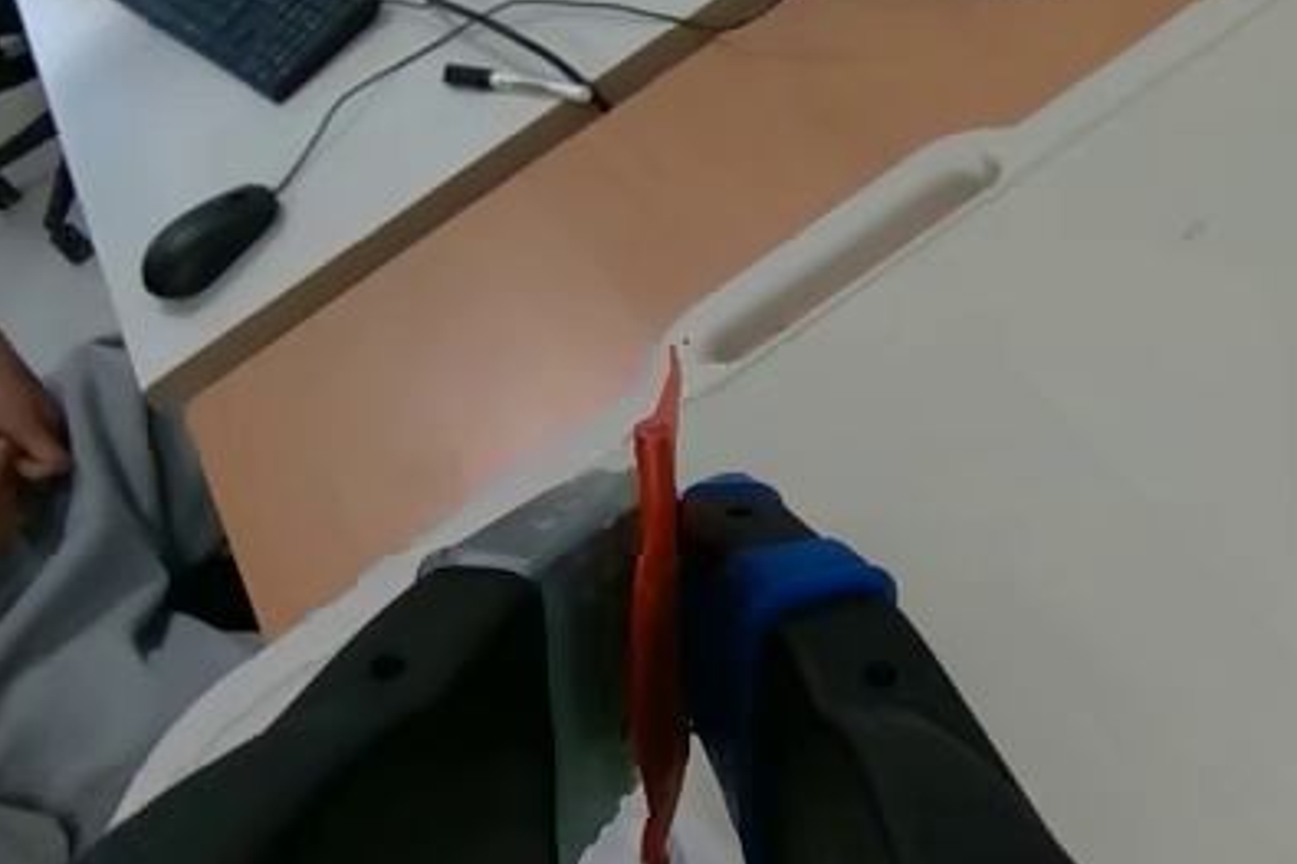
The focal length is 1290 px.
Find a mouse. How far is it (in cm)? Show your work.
Pixel: (198, 248)
Endpoints: (149, 291), (264, 188)
Span in pixels = sqrt((264 - 149)**2 + (291 - 188)**2) = 154 px
Physical span ~ 10.4 cm
Distance = focal length * physical span / span in pixels = 1290 * 10.4 / 154 = 87.1 cm
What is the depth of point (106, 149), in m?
1.029
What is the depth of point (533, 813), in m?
0.104
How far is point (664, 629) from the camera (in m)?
0.120
